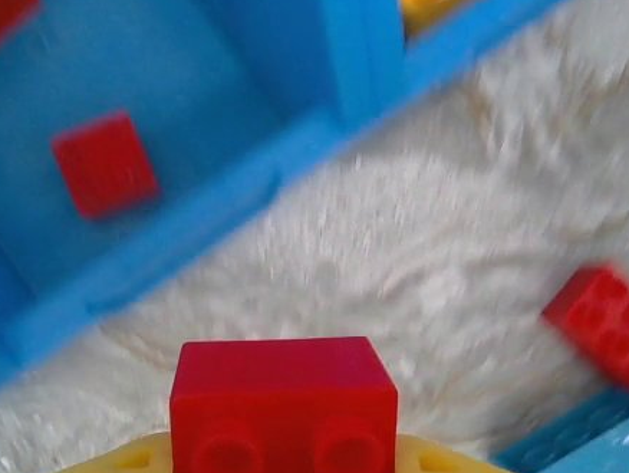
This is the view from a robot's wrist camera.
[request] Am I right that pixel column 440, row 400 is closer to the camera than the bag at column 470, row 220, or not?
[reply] Not in the image
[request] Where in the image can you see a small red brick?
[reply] column 104, row 163
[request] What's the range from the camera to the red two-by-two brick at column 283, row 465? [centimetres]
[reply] 7.6
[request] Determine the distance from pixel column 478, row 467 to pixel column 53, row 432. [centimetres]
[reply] 19.5
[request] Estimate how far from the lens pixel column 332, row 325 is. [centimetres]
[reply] 23.7
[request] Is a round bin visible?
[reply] Nope
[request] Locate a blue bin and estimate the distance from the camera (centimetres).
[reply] column 283, row 12, 16.7 centimetres
